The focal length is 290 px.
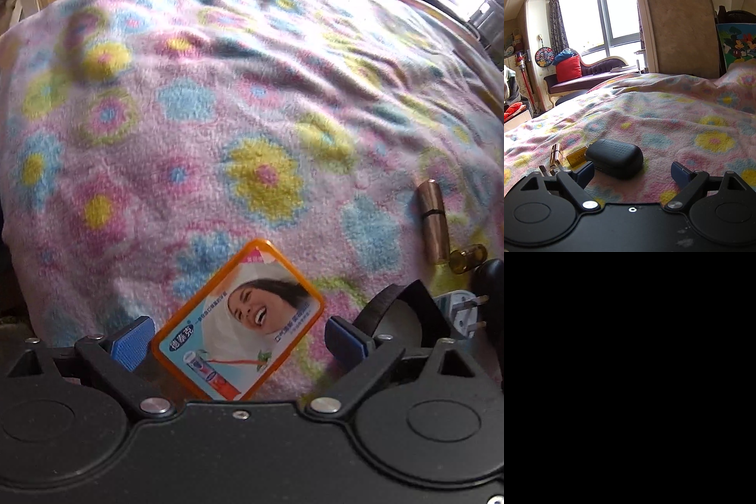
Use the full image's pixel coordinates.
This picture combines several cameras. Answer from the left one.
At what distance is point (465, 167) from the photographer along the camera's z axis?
23.3cm

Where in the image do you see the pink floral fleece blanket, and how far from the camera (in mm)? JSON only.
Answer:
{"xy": [239, 116], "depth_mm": 192}

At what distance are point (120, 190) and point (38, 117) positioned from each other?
12.5cm

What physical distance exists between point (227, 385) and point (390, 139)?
0.767 feet

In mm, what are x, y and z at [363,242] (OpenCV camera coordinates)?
(78, -7, 192)

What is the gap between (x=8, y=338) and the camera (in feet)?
0.612

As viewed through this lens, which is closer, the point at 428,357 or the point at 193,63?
the point at 428,357

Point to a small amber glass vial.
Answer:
(470, 260)

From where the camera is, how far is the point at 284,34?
25.3 centimetres

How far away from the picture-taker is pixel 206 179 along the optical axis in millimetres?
174

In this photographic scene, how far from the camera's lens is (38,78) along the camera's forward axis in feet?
0.607

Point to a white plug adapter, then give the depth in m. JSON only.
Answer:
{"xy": [460, 314], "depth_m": 0.168}

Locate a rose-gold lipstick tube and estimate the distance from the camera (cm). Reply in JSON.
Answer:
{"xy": [433, 221], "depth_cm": 19.9}

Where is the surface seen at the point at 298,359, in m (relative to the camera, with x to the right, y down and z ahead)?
(0.029, 0.065, 0.165)

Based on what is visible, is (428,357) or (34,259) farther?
(34,259)

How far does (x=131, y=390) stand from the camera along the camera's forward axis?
0.064 m

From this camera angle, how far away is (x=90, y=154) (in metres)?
0.168

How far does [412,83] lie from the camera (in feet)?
0.927

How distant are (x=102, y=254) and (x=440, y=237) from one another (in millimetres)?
242

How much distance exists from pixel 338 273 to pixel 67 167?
20.0 centimetres
